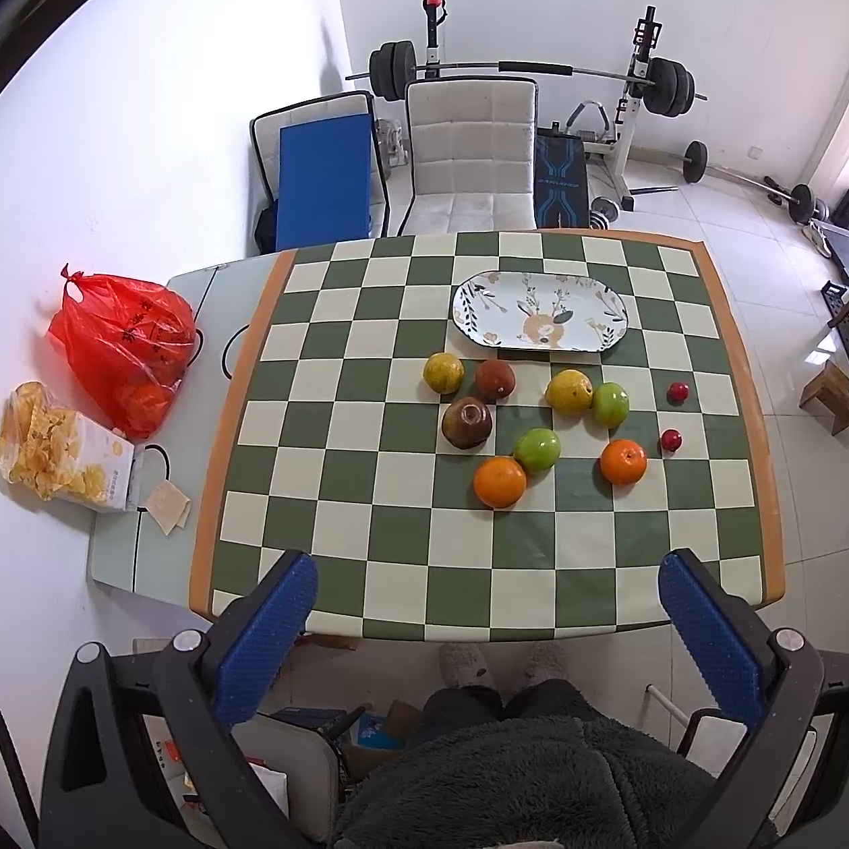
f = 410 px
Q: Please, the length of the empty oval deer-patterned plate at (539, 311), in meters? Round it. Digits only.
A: 0.29
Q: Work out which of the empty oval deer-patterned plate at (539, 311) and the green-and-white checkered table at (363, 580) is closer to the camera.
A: green-and-white checkered table
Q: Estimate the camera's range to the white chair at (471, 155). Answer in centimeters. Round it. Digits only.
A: 112
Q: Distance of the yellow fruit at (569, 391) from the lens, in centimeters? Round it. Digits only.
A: 54
